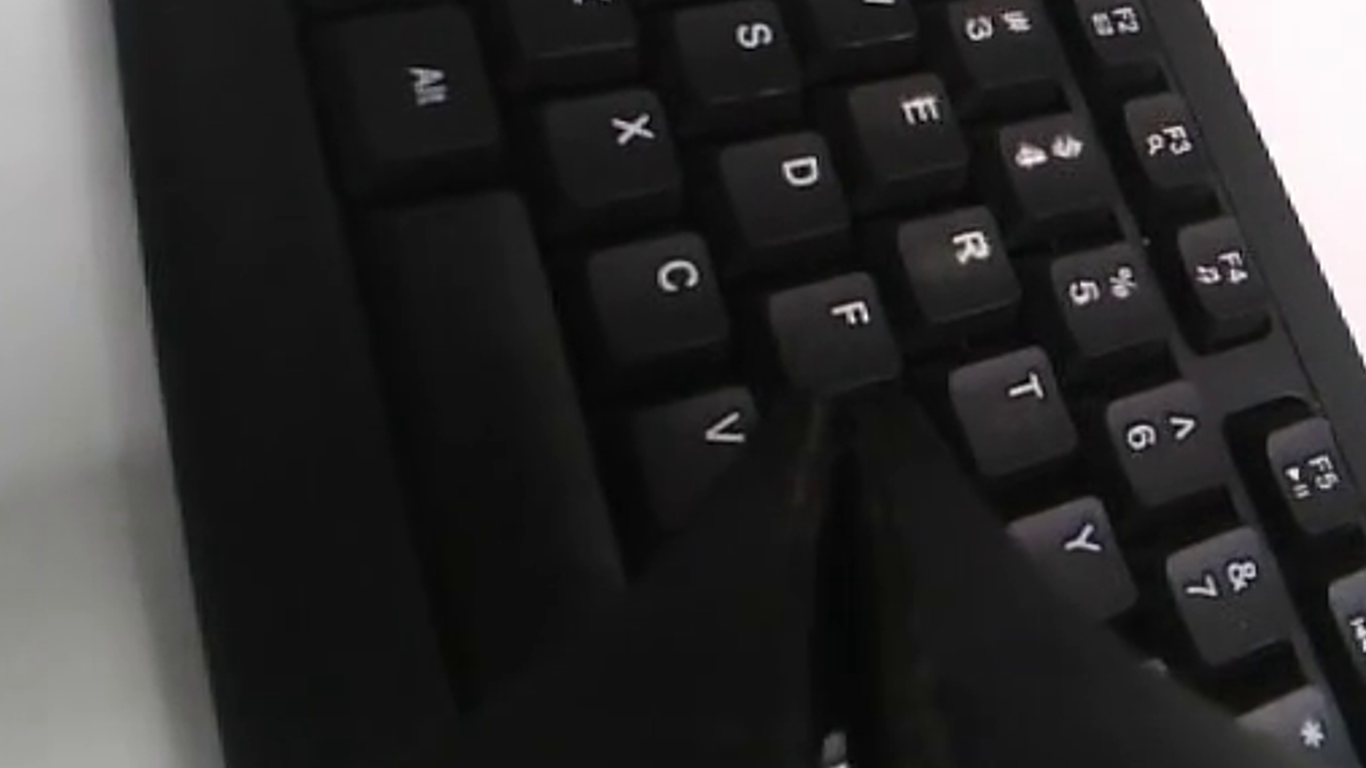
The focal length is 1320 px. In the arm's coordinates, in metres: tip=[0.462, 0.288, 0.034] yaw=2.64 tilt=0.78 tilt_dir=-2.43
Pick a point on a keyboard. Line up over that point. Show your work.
Keyboard: at (653, 39)
Going straight down, the gripper lands at: (748, 583)
Gap right in the image: about -0.014 m
Gap up in the image: about 0.065 m
Image right, in the arm's axes = (cos(yaw), sin(yaw)) = (cos(2.64), sin(2.64)) = (-0.877, 0.481)
Image up, in the arm's axes = (-sin(yaw), cos(yaw)) = (-0.481, -0.877)
Move = gap right * image right + gap up * image up = -0.014 * (-0.877, 0.481) + 0.065 * (-0.481, -0.877) = (-0.019, -0.064) m
Goal = tip + move = (0.462, 0.288) + (-0.019, -0.064) = (0.443, 0.224) m
Length of the move = sqrt((-0.019)^2 + (-0.064)^2) = 0.067 m
Already lined up (within 0.02 m)? 0.067 >= 0.02, so no
